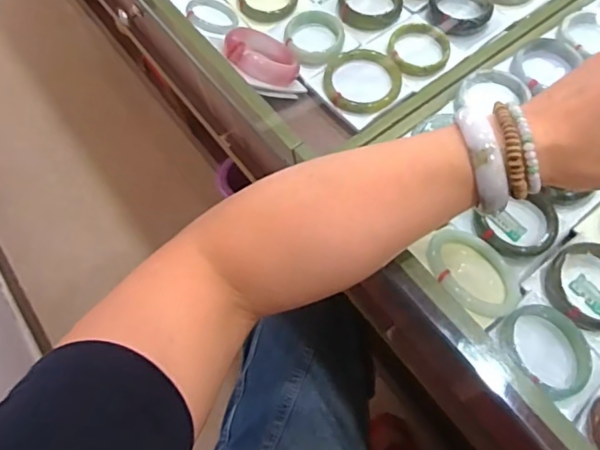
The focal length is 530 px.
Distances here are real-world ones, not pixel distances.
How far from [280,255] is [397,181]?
83 mm

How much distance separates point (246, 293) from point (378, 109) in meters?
0.24

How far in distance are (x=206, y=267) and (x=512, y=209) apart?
27.5 cm

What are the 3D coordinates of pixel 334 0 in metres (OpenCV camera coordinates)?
(0.039, -0.252, 0.561)

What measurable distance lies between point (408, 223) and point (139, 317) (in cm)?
15.9

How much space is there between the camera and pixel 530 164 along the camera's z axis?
28.7cm

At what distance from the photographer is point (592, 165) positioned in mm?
282

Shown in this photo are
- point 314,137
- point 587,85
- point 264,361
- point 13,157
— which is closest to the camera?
point 587,85

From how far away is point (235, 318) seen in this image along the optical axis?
0.33 metres

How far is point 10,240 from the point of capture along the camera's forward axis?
1392 millimetres

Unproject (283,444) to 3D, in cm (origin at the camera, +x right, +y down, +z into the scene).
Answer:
(-1.5, 22.3, 58.8)

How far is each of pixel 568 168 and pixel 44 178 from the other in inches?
58.83

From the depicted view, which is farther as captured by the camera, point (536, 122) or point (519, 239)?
point (519, 239)

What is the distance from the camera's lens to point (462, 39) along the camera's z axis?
1.716ft

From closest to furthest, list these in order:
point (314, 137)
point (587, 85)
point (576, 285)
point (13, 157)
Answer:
point (587, 85), point (576, 285), point (314, 137), point (13, 157)

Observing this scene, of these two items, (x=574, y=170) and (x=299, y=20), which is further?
(x=299, y=20)

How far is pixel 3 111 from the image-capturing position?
5.048 ft

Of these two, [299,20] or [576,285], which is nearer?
[576,285]

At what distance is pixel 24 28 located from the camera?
1.69 metres

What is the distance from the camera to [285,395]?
0.62 meters

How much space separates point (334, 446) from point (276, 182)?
15.00 inches

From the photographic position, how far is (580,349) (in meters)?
0.39

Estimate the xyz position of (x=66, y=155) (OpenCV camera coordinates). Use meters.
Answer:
(-0.675, -0.210, 1.566)
